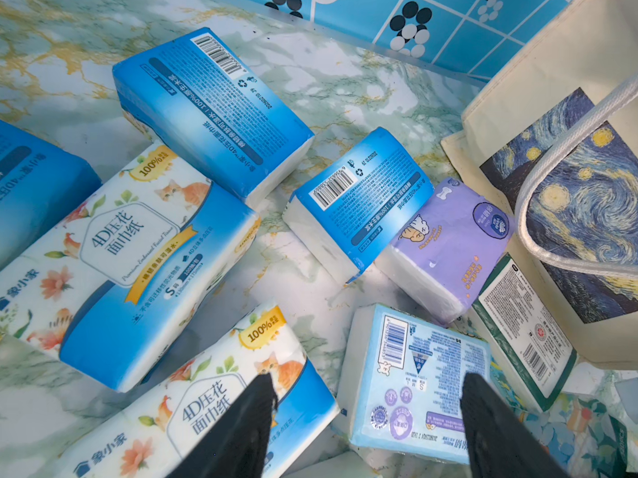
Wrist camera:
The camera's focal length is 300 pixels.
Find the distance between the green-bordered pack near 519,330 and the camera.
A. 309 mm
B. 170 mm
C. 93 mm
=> A
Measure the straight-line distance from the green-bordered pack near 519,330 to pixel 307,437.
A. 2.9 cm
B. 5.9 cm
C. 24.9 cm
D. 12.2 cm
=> C
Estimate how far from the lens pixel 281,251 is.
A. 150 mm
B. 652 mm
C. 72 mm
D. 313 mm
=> D
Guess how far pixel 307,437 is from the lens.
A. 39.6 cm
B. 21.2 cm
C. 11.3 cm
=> B
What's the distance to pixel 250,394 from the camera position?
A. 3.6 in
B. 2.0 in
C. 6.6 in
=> A
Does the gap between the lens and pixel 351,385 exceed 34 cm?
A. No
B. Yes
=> A
